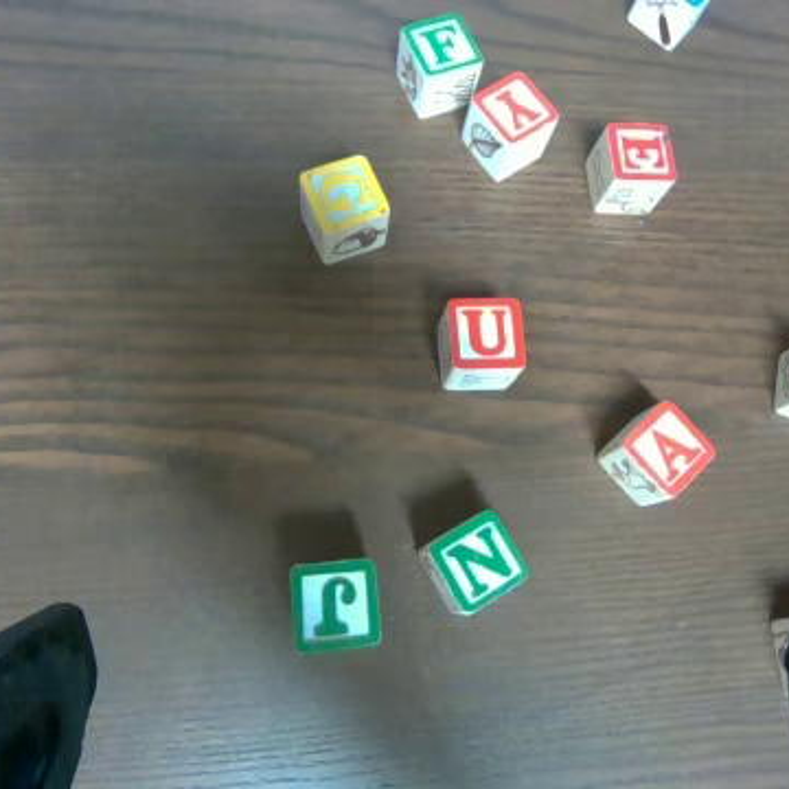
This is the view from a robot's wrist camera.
[request] gripper aperture needed for the yellow-faced cube at x=345, y=204? A rough figure will do.
[reply] about 4 cm
[request] How far apart, point to point, are the yellow-faced cube at x=345, y=204 and the green block at x=334, y=584? A rough figure will do.
[reply] about 15 cm
[request] gripper aperture needed for the green block at x=334, y=584? A rough figure will do.
[reply] about 3 cm
[request] For this photo, is the green block at x=334, y=584 or the yellow-faced cube at x=345, y=204 closer to the camera?
[reply] the green block
